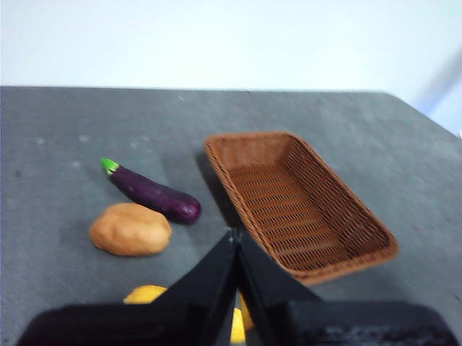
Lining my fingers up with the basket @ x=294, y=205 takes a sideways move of 95 mm to the right.
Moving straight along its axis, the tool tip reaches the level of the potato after 212 mm.
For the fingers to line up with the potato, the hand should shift 122 mm to the left.
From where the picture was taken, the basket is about 539 mm away.
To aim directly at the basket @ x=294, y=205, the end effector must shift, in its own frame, down.
